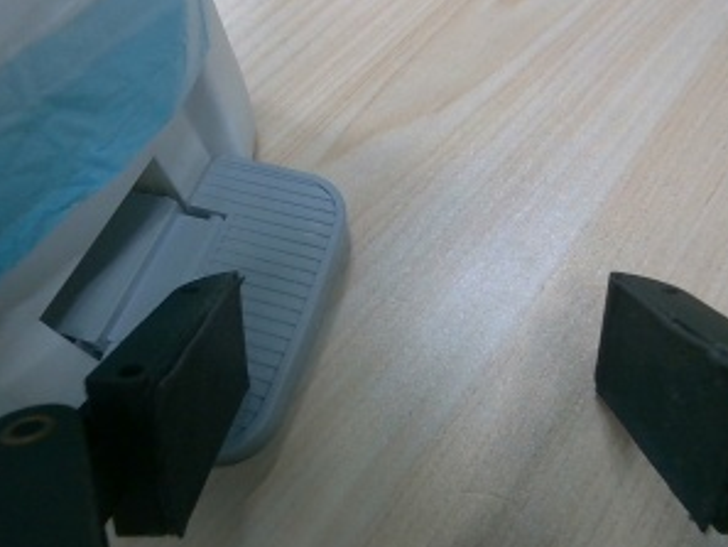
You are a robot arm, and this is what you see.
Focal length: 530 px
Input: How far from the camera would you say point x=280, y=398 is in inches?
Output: about 4.3 inches
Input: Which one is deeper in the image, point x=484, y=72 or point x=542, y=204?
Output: point x=484, y=72
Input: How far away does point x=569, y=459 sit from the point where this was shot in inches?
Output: about 3.9 inches
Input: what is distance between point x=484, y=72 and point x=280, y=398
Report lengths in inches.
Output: about 4.5 inches
